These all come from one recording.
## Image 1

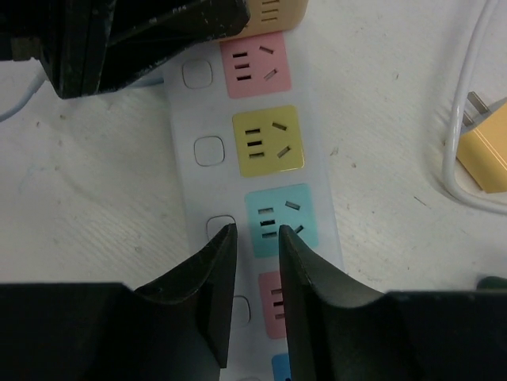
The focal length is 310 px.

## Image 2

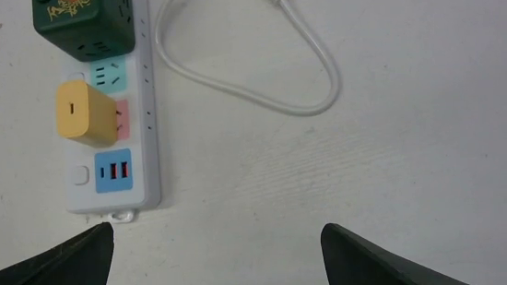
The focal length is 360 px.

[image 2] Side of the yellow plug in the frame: left.
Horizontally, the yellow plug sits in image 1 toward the right.
